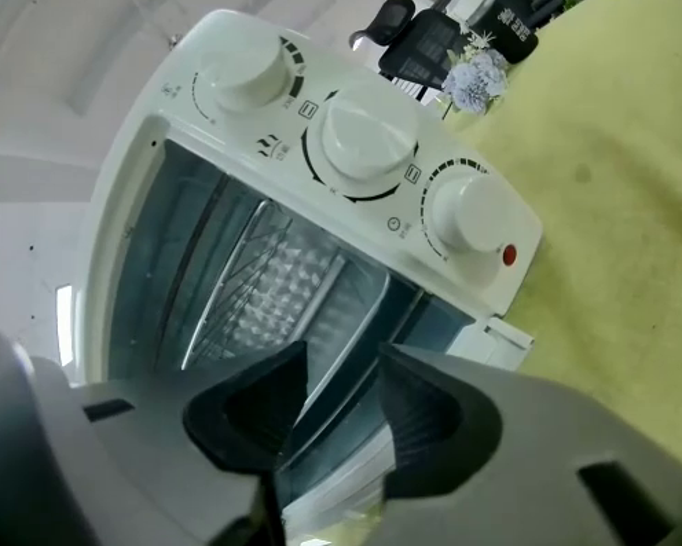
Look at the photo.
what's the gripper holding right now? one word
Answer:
nothing
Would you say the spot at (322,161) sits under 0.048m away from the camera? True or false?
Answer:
false
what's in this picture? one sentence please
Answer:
a tilted close-up of a white toaster oven with three knobs and a wire rack inside, on a yellow-green surface, with gripper fingers in front and a chair and some pale blue flowers in the background.
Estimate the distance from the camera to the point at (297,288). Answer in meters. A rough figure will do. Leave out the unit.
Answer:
0.35
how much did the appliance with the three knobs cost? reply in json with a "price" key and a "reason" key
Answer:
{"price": null, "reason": "can't tell the price from the photo"}
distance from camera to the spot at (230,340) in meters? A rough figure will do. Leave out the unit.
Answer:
0.36
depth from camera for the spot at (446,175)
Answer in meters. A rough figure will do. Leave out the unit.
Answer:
0.09
